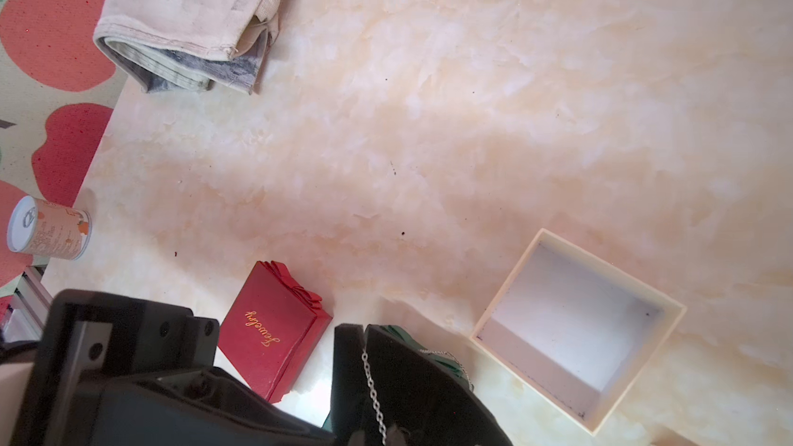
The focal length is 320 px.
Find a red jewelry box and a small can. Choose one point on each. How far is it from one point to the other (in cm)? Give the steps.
Red jewelry box: pixel (277, 319), depth ~ 27.0 cm
Small can: pixel (47, 227), depth ~ 43.2 cm
Difference across the image ~ 37.5 cm
Depth difference = 43.2 - 27.0 = 16.2 cm
Total distance = sqrt(difference across the image**2 + depth difference**2) = sqrt(37.5**2 + 16.2**2) = 40.8 cm
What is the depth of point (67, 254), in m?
0.46
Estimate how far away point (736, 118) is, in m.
0.20
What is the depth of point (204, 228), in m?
0.38
